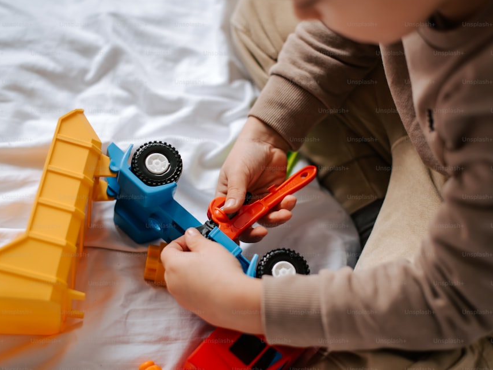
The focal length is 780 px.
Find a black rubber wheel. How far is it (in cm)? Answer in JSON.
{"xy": [282, 263], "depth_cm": 67.3}
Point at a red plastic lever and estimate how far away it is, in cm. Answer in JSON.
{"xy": [257, 206], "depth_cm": 70.9}
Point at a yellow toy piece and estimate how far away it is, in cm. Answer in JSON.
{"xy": [155, 264], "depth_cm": 70.2}
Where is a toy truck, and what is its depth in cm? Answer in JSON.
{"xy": [172, 219], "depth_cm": 69.5}
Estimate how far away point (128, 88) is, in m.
0.821
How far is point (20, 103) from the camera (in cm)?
78.7
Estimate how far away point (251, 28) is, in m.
0.837
